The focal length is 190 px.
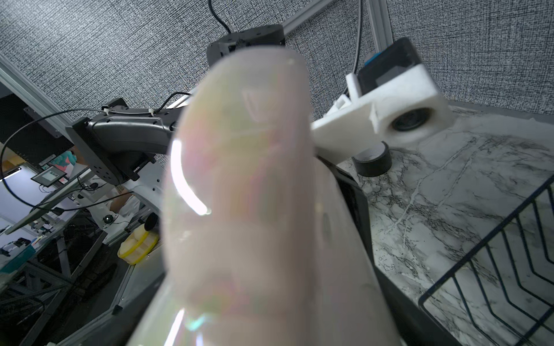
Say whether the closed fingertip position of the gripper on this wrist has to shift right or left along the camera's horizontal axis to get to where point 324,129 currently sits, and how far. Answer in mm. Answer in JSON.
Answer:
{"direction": "right", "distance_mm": 36}

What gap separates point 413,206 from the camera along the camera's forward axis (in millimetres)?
407

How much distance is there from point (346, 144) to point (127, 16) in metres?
0.719

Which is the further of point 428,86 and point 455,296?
point 455,296

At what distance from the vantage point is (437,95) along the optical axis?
0.089m

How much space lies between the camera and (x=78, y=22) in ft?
1.722

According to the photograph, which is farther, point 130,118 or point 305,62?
point 305,62

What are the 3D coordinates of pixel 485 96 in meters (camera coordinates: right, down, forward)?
(0.571, -0.172, 0.507)

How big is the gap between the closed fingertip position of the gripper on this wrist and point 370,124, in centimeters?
9.6

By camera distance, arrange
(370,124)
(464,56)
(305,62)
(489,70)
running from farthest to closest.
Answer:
(305,62), (464,56), (489,70), (370,124)

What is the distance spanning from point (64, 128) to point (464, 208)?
1.034m

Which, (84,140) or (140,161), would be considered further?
(140,161)

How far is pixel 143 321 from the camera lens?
0.060m

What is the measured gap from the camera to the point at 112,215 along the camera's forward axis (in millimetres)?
1203

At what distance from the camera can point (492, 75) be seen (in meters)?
0.476

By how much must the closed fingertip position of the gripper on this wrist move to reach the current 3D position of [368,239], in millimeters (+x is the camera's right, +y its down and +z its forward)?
(66, -6, 31)

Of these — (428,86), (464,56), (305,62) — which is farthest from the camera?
(305,62)

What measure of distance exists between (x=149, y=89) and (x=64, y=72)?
0.723 feet

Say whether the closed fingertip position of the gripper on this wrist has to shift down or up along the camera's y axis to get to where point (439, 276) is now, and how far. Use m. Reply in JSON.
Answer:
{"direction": "down", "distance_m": 0.116}

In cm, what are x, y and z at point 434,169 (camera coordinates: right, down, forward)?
(37.9, 0.6, 44.2)

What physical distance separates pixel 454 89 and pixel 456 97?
0.022 m

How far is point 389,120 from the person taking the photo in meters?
0.099

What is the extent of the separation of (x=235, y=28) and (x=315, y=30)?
271 millimetres

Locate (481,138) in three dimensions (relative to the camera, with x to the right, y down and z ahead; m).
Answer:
(0.480, -0.059, 0.435)

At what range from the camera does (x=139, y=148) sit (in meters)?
0.300

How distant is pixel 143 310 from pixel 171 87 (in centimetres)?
70.0

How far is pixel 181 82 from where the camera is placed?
637 millimetres
